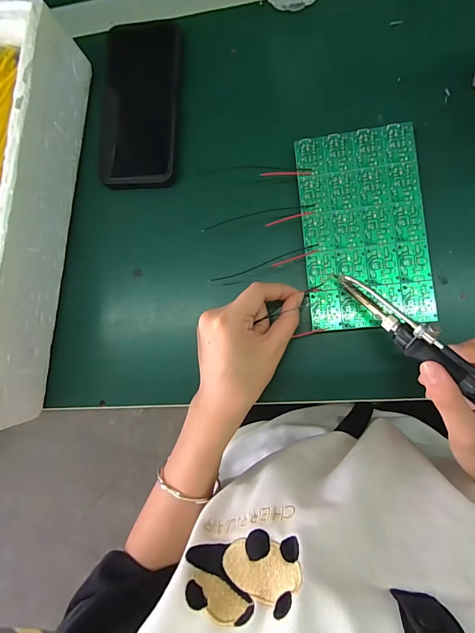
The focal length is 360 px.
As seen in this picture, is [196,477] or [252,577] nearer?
[252,577]

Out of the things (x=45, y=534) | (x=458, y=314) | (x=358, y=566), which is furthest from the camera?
(x=45, y=534)

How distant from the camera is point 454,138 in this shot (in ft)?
1.014

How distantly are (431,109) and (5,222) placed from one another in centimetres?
38.3

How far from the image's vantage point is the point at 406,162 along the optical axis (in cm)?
29.9

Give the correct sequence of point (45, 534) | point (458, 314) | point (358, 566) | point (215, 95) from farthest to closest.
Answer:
point (45, 534), point (215, 95), point (458, 314), point (358, 566)

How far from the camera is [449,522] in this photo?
0.219 meters

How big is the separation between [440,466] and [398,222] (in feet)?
0.693

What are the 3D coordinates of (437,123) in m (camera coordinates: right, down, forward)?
(0.182, -0.175, 0.310)

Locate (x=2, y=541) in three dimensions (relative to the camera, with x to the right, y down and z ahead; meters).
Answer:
(-0.762, 0.733, 1.212)

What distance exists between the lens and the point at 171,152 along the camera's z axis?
34.8 cm

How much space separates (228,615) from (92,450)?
1163 millimetres

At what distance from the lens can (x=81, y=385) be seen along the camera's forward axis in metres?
0.367

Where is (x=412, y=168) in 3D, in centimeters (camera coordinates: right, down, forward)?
(15.2, -12.9, 29.9)

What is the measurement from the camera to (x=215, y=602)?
0.640 ft

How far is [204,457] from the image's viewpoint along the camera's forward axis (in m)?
0.293

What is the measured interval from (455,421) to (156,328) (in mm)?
262

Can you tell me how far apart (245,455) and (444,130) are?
0.409 metres

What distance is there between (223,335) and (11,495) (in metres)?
1.329

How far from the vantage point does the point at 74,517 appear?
47.80 inches

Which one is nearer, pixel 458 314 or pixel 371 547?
pixel 371 547

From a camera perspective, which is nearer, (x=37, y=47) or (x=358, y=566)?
(x=358, y=566)

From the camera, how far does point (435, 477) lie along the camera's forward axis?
0.264 metres
